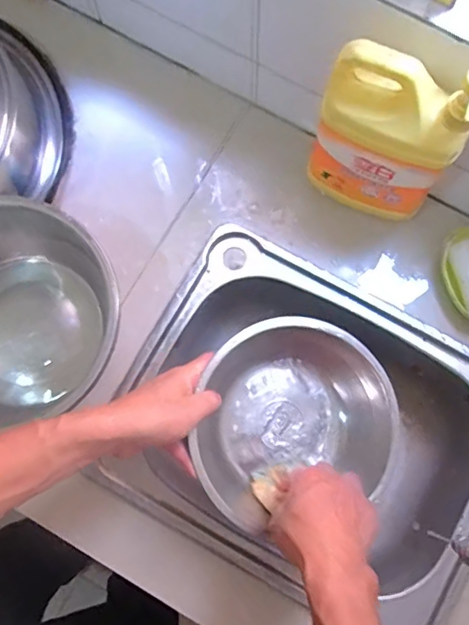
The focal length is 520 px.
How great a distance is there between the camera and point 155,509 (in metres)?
0.597

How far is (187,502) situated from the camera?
0.603 metres

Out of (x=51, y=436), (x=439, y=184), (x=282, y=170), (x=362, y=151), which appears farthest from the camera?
(x=282, y=170)

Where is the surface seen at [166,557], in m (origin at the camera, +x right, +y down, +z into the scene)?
(-0.077, 0.283, 0.576)

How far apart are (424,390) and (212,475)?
1.169 ft

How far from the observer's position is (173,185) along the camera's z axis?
2.302 feet

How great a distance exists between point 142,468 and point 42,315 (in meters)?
0.231

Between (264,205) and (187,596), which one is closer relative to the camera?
(187,596)

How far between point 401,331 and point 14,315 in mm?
490

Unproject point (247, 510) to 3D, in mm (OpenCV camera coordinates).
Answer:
(15, 227, 571)

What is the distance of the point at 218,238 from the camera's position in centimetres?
68.4

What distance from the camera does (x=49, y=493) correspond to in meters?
0.595

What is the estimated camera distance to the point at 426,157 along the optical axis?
21.01 inches

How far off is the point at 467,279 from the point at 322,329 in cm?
21.0

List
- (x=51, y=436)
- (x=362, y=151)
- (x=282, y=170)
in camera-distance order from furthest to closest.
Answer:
(x=282, y=170)
(x=362, y=151)
(x=51, y=436)

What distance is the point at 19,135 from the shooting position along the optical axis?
70.2 centimetres

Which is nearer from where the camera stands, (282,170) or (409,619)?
(409,619)

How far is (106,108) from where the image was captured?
758 millimetres

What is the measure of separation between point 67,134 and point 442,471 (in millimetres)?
692

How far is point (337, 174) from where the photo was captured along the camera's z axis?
630 mm

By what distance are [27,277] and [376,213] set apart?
44.7cm

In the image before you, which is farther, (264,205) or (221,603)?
(264,205)

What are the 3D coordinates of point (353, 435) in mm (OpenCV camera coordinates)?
(141, 147, 594)
